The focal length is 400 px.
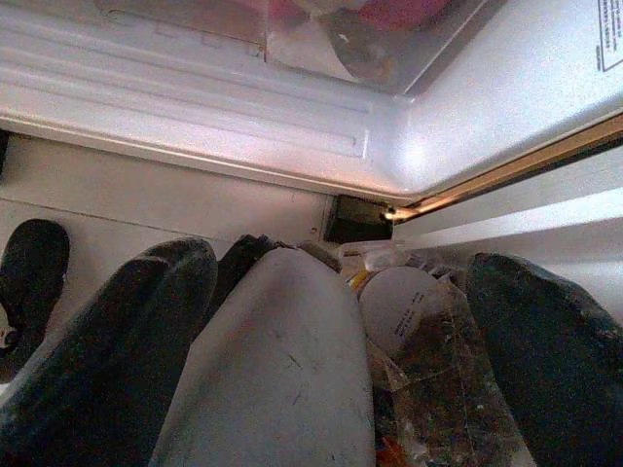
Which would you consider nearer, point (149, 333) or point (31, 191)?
point (149, 333)

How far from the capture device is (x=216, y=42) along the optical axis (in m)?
0.349

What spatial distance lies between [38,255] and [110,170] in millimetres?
139

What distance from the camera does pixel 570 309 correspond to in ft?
0.224

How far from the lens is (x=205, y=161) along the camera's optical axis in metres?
0.344

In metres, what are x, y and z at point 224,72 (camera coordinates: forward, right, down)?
(0.351, -0.078, -0.140)

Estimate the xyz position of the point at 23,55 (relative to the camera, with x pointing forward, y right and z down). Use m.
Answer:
(0.323, -0.237, -0.143)

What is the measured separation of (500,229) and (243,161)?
21.4 centimetres

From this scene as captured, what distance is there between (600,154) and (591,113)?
17mm

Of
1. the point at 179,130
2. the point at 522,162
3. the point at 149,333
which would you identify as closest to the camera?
the point at 149,333

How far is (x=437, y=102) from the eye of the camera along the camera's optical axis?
30.8 centimetres

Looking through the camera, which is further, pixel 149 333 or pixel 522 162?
pixel 522 162

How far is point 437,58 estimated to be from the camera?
293mm

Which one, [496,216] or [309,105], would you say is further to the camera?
[309,105]

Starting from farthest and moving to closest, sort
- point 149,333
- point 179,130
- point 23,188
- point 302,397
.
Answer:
point 23,188, point 179,130, point 302,397, point 149,333

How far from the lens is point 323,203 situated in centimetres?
56.0

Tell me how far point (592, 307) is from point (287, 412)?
0.240 ft

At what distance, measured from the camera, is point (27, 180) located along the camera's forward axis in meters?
0.518

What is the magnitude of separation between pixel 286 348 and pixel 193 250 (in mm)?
49

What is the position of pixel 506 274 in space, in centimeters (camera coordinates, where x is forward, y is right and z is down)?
(8.5, 4.2, 1.0)

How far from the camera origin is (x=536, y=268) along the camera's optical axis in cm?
8.2

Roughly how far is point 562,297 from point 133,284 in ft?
0.249

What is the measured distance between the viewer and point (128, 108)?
0.333 metres
